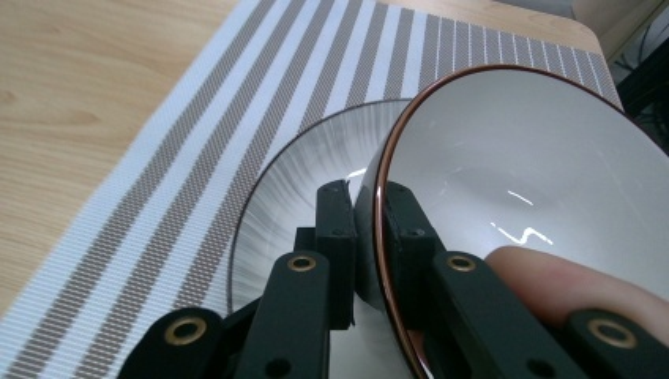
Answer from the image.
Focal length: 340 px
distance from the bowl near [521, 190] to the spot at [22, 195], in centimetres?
roughly 24.4 centimetres
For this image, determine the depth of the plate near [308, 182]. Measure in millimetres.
roughly 164 millimetres
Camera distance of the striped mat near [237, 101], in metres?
roughly 0.212 metres
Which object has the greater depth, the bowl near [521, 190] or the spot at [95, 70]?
the spot at [95, 70]
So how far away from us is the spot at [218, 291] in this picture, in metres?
roughly 0.149 metres
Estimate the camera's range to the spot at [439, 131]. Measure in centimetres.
roughly 15.3 centimetres
